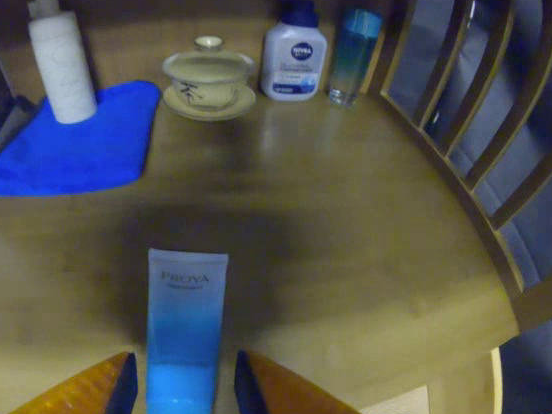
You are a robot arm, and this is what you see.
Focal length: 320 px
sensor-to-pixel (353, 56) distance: 31.1 centimetres
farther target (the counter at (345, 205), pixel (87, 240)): the counter at (345, 205)
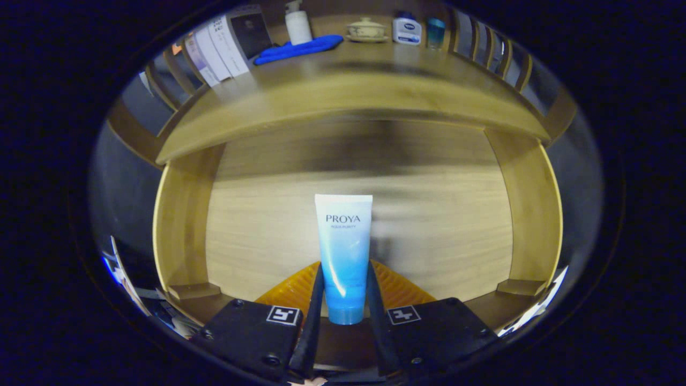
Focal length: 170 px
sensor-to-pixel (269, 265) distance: 17.2 centimetres
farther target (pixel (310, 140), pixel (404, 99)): pixel (310, 140)
